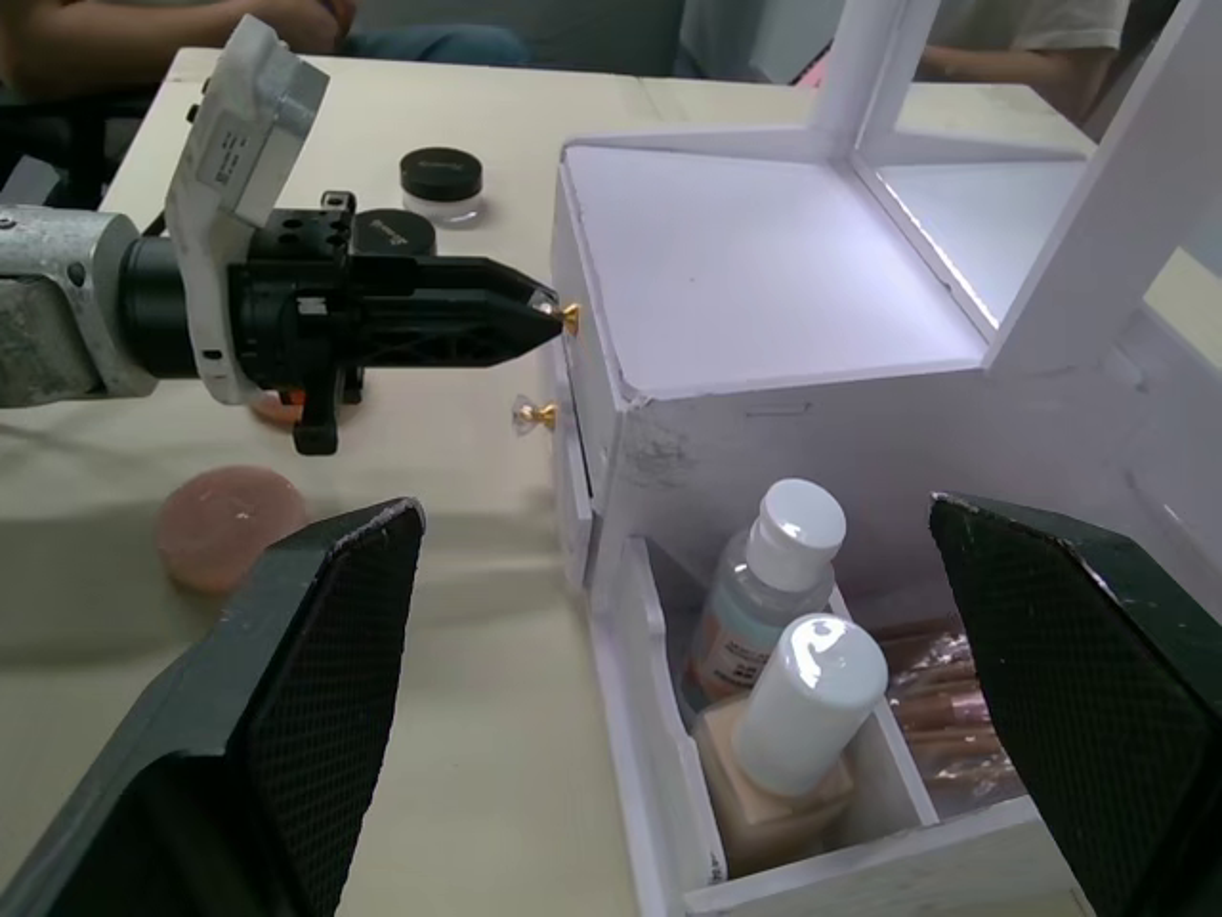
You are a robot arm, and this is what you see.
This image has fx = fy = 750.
Query: So in this shot, is the white cap near x=795, y=539 right or left of the gold knob?
Result: right
Query: Measured from the camera, is the white cap near x=795, y=539 closer or farther than the gold knob?
Result: closer
Query: Based on the photo, is the white cap near x=795, y=539 too wide to grip with fingers that open to 0.0089 m? (yes/no)
Result: yes
